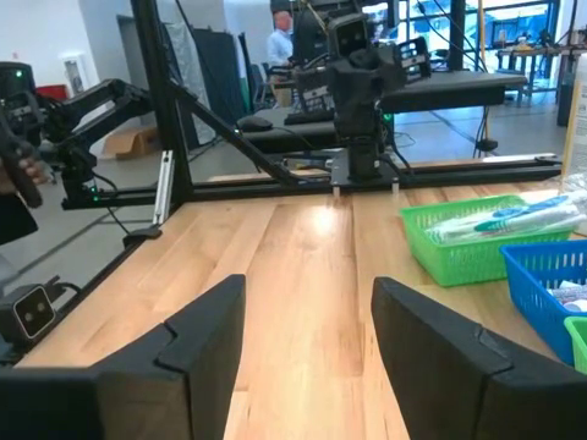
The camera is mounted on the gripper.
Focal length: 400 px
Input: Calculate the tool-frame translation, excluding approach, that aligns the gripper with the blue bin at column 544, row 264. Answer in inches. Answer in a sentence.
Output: To center the blue bin at column 544, row 264 on the tool axis, the gripper moves 9 in right and 4 in down.
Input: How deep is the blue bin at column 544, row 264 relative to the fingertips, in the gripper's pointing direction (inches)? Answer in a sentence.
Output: The blue bin at column 544, row 264 is 9 in ahead.
